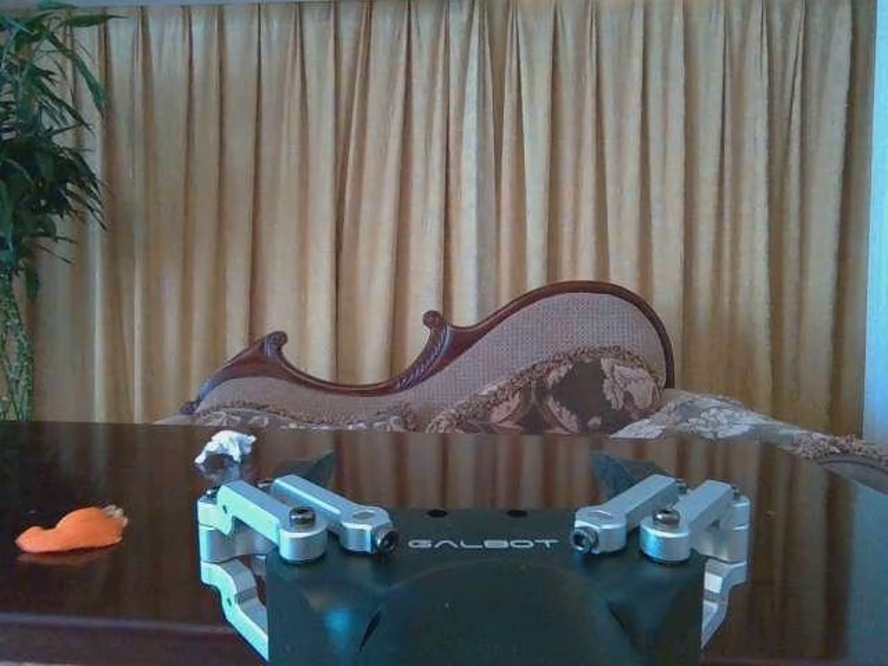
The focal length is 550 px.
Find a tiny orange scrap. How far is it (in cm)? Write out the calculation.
Position in the image: (72, 529)
Endpoints: (69, 512), (74, 550)
Size in the image = sqrt((74 - 69)**2 + (550 - 512)**2) = 38 px
Real size ~ 2.6 cm
Distance = focal length * real size / size in the image = 550 * 2.6 / 38 = 37.6 cm
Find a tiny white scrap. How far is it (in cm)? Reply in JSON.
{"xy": [226, 446], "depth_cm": 55.7}
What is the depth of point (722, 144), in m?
2.325
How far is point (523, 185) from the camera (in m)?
2.381
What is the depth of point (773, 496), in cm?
46.4
